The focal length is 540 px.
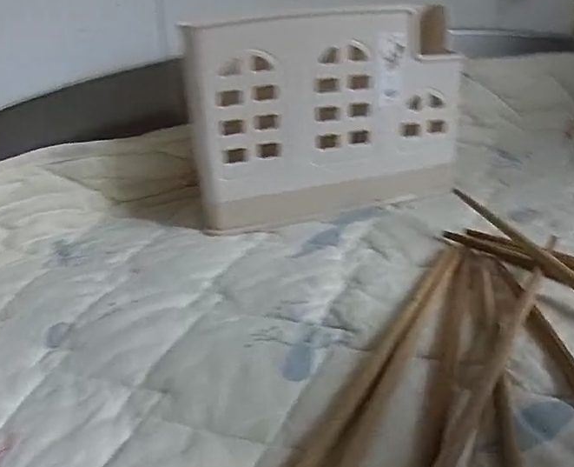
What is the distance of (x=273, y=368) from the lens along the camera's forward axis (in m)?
0.234

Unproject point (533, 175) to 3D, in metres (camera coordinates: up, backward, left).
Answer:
(0.056, -0.418, -0.202)

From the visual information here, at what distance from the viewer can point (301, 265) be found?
313mm

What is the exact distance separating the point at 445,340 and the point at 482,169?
0.243 m

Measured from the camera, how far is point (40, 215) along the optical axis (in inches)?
16.02

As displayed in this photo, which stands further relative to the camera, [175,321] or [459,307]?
[175,321]

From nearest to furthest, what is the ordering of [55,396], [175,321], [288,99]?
[55,396]
[175,321]
[288,99]

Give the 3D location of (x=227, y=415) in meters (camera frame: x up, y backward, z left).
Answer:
(-0.072, -0.210, 0.026)

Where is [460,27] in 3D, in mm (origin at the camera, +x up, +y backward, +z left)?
(216, -498, -159)

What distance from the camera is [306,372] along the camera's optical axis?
22.8cm

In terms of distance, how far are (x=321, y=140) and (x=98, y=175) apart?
0.185 metres

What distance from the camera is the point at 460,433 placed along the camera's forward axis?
0.182 m

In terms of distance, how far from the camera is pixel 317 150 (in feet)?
1.169

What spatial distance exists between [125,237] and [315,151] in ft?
0.490

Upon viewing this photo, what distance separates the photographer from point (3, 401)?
0.787ft

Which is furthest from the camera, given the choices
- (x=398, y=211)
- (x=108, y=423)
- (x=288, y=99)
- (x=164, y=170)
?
(x=164, y=170)

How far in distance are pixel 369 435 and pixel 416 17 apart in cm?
26.7

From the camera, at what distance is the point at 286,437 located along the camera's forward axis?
195 millimetres

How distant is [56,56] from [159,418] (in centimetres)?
33.1

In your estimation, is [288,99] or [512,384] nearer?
[512,384]

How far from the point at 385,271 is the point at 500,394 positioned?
0.113 m

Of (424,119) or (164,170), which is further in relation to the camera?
(164,170)

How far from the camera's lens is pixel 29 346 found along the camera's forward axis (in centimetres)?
27.9
